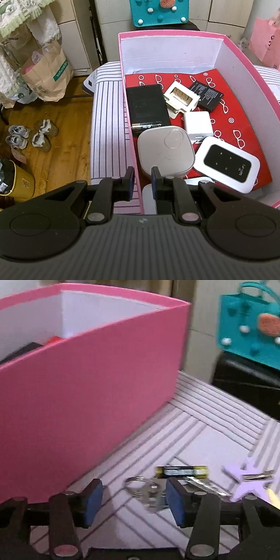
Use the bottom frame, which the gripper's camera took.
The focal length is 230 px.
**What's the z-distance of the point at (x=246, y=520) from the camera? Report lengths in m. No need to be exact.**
0.07

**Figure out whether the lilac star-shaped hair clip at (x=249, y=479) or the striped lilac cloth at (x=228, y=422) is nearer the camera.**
lilac star-shaped hair clip

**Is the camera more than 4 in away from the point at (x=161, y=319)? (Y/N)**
Y

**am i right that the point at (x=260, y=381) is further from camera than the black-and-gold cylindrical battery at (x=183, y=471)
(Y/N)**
Y

